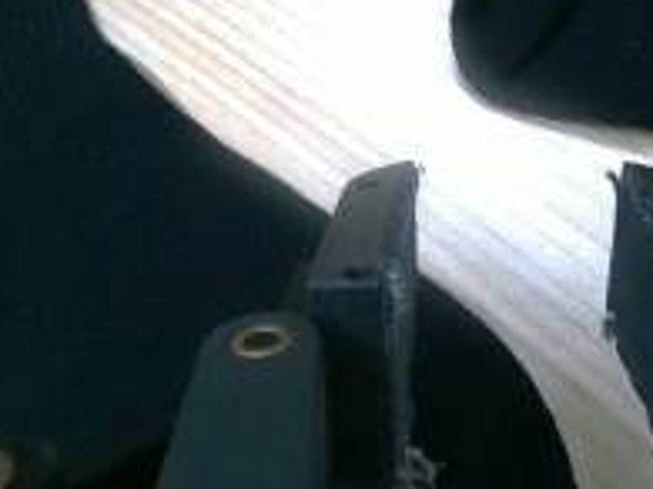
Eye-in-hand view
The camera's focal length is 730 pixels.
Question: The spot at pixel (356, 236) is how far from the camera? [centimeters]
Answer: 8.4

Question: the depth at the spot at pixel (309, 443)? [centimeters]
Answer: 6.0

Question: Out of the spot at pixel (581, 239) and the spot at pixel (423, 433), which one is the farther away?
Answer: spot at pixel (581, 239)

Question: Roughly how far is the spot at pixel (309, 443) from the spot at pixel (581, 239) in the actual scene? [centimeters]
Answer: 10.0

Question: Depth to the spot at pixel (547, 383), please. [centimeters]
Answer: 13.4

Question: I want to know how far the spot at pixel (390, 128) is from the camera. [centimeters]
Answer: 16.3

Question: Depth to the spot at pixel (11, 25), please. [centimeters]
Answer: 19.7

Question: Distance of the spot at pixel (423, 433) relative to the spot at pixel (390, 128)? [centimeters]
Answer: 7.4

